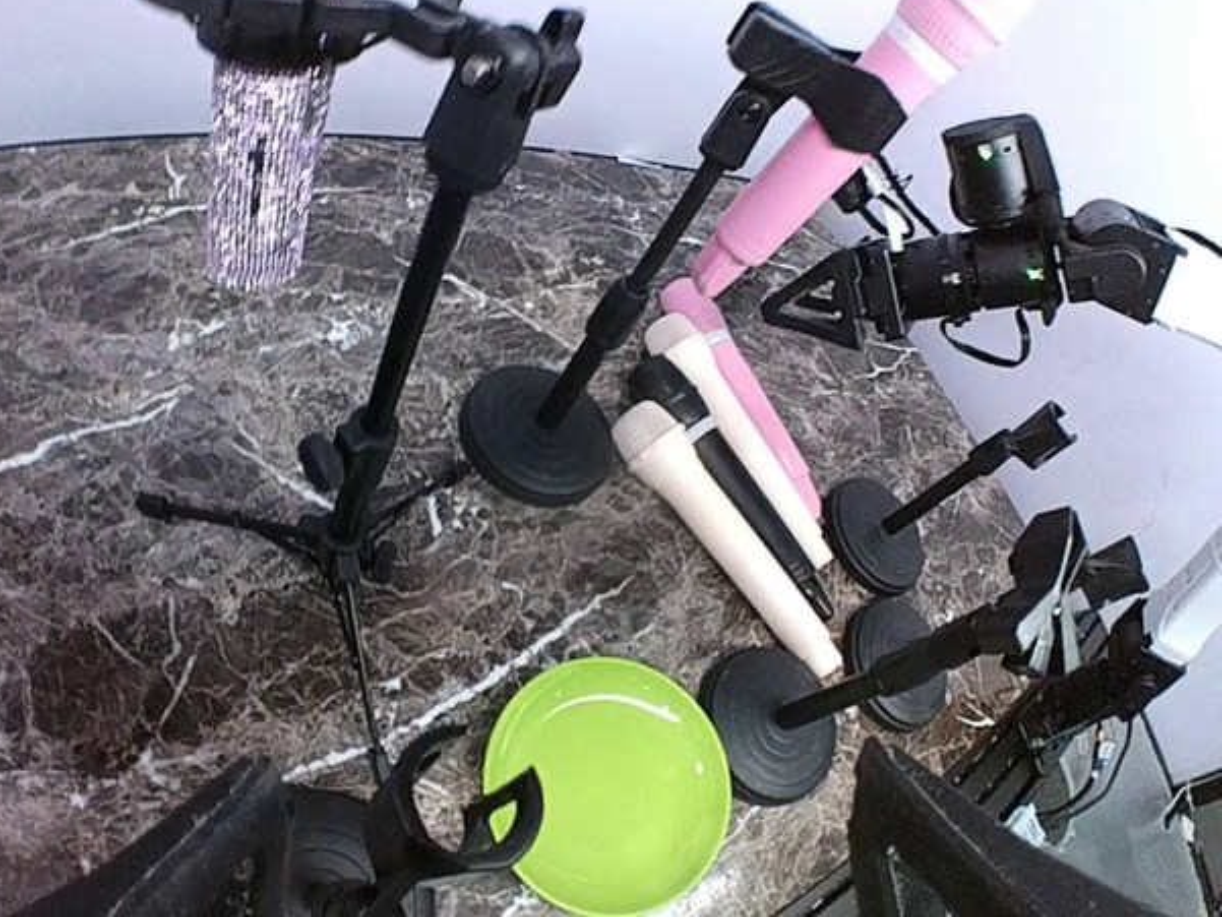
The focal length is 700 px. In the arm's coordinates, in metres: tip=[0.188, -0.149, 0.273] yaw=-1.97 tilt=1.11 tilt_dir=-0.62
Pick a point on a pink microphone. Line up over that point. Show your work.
Pink microphone: pixel (966, 1)
Spot straight below the gripper: (353, 845)
Error right in the image ≈ 0.127 m
Error up in the image ≈ 0.238 m
Image right, in the arm's axes = (cos(yaw), sin(yaw)) = (cos(-1.97), sin(-1.97)) = (-0.389, -0.921)
Image up, in the arm's axes = (-sin(yaw), cos(yaw)) = (0.921, -0.389)
Move = error right · image right + error up · image up = 0.127 · (-0.389, -0.921) + 0.238 · (0.921, -0.389) = (0.170, -0.210) m
Goal = tip + move = (0.188, -0.149) + (0.170, -0.210) = (0.358, -0.359) m
Distance to move = √(0.170² + (-0.210)²) = 0.270 m
Lined up before the move (within 0.02 m)? 0.270 ≥ 0.02, so no
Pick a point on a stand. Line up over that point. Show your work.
Stand: pixel (537, 438)
Spot straight below the gripper: (353, 845)
Error right in the image ≈ 0.088 m
Error up in the image ≈ 0.256 m
Image right, in the arm's axes = (cos(yaw), sin(yaw)) = (cos(-1.97), sin(-1.97)) = (-0.389, -0.921)
Image up, in the arm's axes = (-sin(yaw), cos(yaw)) = (0.921, -0.389)
Move = error right · image right + error up · image up = 0.088 · (-0.389, -0.921) + 0.256 · (0.921, -0.389) = (0.202, -0.181) m
Goal = tip + move = (0.188, -0.149) + (0.202, -0.181) = (0.390, -0.330) m
Distance to move = √(0.202² + (-0.181)²) = 0.271 m
Lined up before the move (within 0.02 m)? 0.271 ≥ 0.02, so no
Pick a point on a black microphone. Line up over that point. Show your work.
Black microphone: pixel (659, 383)
Spot straight below the gripper: (353, 845)
Error right in the image ≈ 0.178 m
Error up in the image ≈ 0.321 m
Image right, in the arm's axes = (cos(yaw), sin(yaw)) = (cos(-1.97), sin(-1.97)) = (-0.389, -0.921)
Image up, in the arm's axes = (-sin(yaw), cos(yaw)) = (0.921, -0.389)
Move = error right · image right + error up · image up = 0.178 · (-0.389, -0.921) + 0.321 · (0.921, -0.389) = (0.226, -0.289) m
Goal = tip + move = (0.188, -0.149) + (0.226, -0.289) = (0.414, -0.438) m
Distance to move = √(0.226² + (-0.289)²) = 0.367 m
Lined up before the move (within 0.02 m)? 0.367 ≥ 0.02, so no
